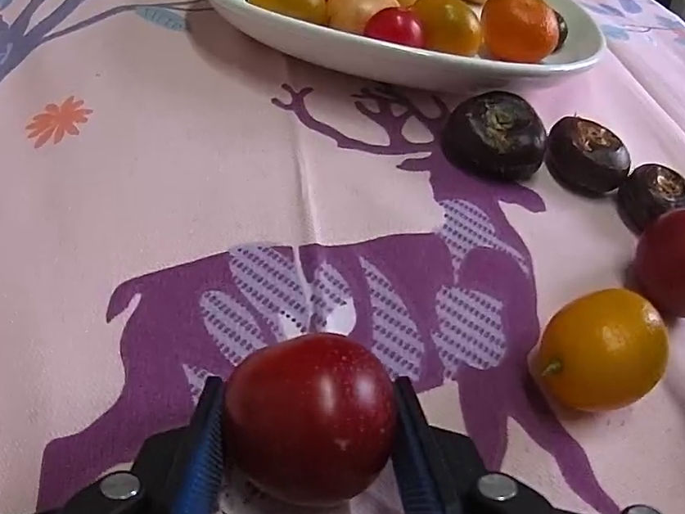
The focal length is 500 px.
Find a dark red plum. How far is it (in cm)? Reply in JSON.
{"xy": [311, 421], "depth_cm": 9.4}
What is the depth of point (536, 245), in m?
0.17
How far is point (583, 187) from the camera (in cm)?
19.9
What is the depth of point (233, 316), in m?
0.15
